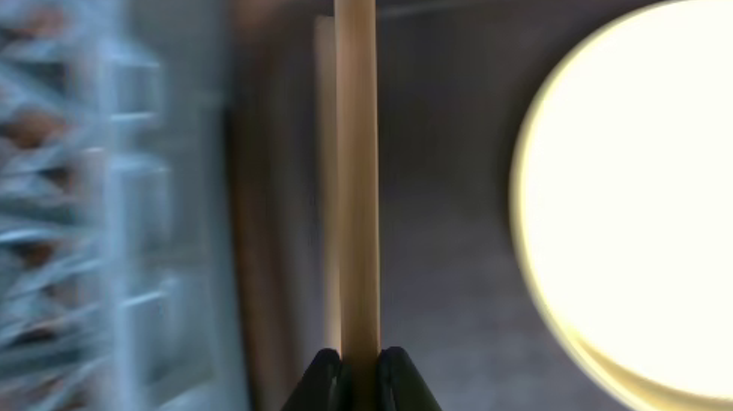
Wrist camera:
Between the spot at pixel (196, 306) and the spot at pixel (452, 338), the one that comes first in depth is the spot at pixel (196, 306).
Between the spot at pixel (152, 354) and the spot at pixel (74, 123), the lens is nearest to the spot at pixel (152, 354).
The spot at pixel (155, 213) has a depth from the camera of 161 mm.
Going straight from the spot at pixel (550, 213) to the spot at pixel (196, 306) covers 150 mm.
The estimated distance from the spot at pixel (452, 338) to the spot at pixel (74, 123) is 198 mm.
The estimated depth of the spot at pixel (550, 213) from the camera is 213 mm.
